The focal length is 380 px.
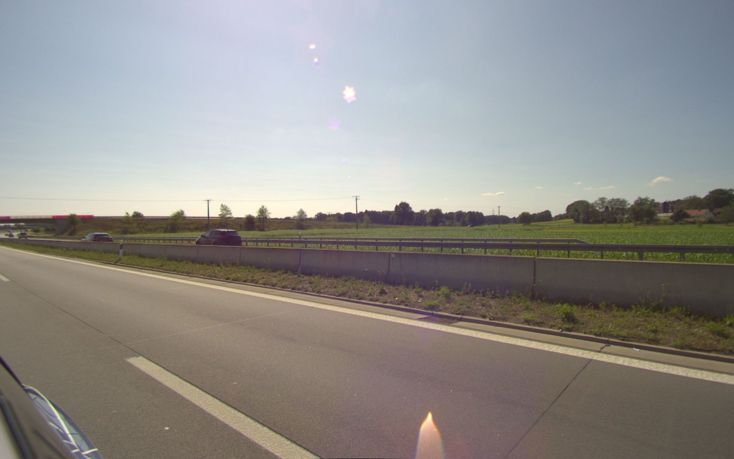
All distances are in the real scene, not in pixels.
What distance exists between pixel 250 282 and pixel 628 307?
932 cm

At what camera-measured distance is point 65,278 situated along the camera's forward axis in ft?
44.5

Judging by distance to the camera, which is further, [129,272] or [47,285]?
[129,272]

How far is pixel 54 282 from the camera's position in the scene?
12.3 m

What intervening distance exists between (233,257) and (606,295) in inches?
476

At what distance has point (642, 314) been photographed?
18.9 ft

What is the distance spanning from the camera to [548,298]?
688cm

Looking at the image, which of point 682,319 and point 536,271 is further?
point 536,271

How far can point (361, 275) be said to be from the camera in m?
10.0

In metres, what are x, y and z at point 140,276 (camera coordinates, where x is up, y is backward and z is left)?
(-1.72, -14.00, 8.10)

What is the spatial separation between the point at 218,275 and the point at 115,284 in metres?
2.95

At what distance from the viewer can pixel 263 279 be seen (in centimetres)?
1140

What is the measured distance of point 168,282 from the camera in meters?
12.0

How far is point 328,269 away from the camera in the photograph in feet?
36.0

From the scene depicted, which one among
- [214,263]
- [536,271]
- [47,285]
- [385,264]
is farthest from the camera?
[214,263]

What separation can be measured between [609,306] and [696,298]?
3.61 feet

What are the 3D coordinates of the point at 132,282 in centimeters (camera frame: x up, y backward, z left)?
(-167, -1217, 731)

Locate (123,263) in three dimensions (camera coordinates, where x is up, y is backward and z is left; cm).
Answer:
(-177, -1948, 1216)

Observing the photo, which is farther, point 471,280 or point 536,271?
point 471,280

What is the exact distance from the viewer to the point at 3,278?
13703mm

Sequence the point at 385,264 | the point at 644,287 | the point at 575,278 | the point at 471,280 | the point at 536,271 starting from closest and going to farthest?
the point at 644,287
the point at 575,278
the point at 536,271
the point at 471,280
the point at 385,264

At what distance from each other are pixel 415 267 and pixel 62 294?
29.2ft

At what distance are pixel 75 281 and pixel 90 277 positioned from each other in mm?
1319
